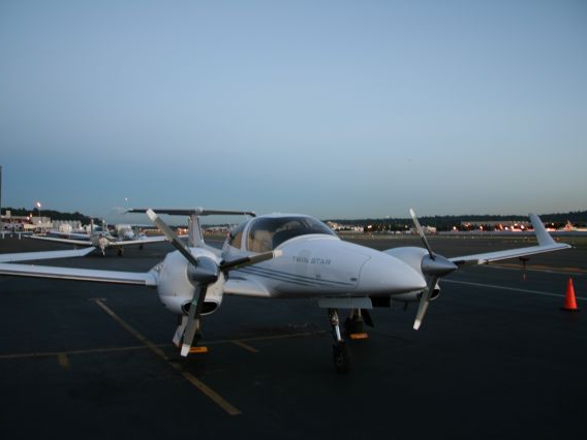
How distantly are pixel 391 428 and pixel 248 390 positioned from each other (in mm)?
2183

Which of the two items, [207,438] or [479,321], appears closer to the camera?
[207,438]

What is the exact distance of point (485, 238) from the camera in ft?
257

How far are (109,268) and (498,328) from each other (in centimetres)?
2059

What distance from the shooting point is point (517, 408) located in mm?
6132

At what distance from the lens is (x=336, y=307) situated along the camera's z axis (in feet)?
26.0

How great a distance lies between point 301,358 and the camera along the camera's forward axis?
856 centimetres

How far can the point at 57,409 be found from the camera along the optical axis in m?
5.96

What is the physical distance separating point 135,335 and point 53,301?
674 centimetres

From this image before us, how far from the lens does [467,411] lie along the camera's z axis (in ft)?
19.7

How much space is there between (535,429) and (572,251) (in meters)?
43.1

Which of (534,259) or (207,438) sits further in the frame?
(534,259)

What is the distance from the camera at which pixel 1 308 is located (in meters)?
14.0

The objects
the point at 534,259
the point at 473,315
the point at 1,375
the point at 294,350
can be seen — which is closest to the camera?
the point at 1,375

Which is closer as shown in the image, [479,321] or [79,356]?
[79,356]

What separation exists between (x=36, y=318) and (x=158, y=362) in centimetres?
587

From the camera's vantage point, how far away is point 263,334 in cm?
1070

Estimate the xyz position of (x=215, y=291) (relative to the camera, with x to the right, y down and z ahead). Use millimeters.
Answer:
(-1277, 1175, 7912)

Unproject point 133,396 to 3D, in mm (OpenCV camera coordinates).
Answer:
(-2159, 2382, 6528)

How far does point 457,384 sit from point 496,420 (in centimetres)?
142

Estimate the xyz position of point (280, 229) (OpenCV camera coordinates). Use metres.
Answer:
(-0.25, 0.19, 9.31)

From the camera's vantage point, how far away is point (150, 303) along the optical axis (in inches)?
601

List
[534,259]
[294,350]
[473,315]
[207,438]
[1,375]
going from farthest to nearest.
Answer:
1. [534,259]
2. [473,315]
3. [294,350]
4. [1,375]
5. [207,438]
